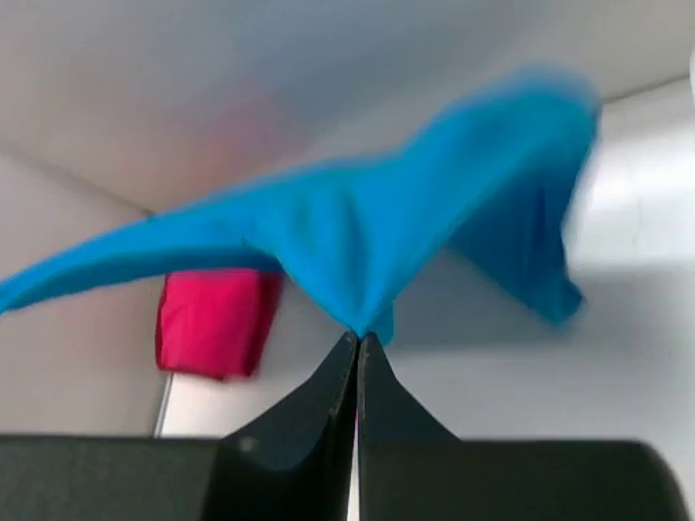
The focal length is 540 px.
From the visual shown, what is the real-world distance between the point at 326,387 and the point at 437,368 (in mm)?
522

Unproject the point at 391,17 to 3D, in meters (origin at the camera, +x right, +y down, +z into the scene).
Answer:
(0.046, -0.250, 0.559)

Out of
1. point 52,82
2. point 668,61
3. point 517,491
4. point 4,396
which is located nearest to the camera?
point 517,491

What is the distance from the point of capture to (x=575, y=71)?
0.594m

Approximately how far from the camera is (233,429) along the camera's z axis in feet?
2.603

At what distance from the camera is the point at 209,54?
64.4cm

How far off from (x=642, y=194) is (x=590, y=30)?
6.92 inches

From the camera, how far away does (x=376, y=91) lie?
0.669 metres

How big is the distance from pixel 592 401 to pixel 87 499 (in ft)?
1.718

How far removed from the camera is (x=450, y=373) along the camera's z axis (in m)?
0.589

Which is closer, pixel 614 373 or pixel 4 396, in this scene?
pixel 614 373

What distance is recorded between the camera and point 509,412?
0.530m

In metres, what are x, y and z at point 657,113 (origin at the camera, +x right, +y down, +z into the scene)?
(0.318, -0.152, 0.534)

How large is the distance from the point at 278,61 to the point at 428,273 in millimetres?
307

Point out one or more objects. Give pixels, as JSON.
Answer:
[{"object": "cloth", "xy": [355, 233]}]

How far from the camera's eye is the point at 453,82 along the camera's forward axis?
0.635 m

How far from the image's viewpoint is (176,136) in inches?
32.23

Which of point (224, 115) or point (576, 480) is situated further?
point (224, 115)
